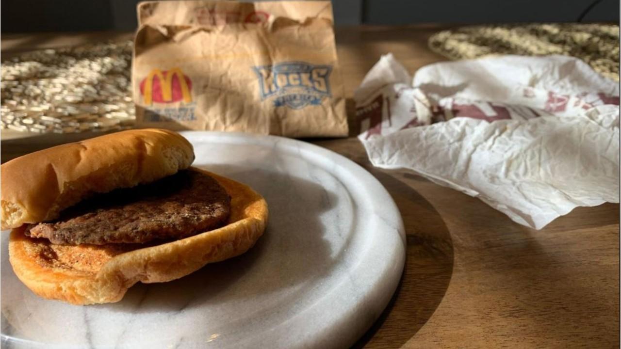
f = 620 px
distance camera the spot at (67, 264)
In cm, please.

24.8 cm

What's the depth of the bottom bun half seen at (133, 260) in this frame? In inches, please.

9.1 in

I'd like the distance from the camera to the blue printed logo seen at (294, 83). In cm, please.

39.6 cm

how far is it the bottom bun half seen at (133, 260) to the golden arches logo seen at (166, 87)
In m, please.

0.183 m

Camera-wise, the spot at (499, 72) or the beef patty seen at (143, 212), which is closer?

the beef patty seen at (143, 212)

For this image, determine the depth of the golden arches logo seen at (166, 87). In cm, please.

39.2 cm

